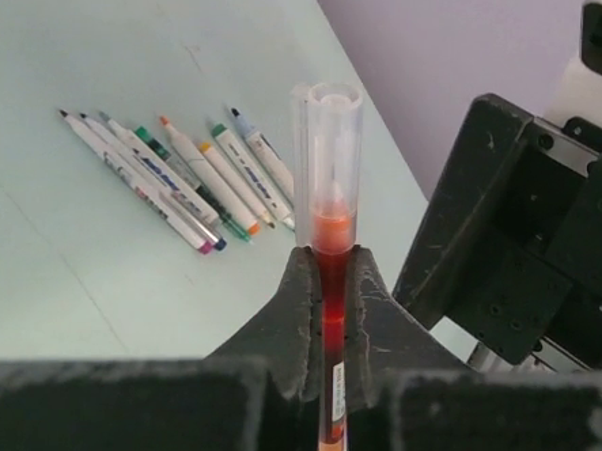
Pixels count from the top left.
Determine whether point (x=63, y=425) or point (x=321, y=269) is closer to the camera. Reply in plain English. Of point (x=63, y=425) and point (x=321, y=269), the lower depth value goes to point (x=63, y=425).
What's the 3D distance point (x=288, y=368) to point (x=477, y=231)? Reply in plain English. Taking depth into account, point (x=288, y=368) and point (x=477, y=231) are 152 mm apart.
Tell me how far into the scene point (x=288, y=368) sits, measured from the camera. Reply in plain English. The z-distance from the camera to point (x=288, y=368) is 77 mm.
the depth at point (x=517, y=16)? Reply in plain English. The depth of point (x=517, y=16) is 615 mm.
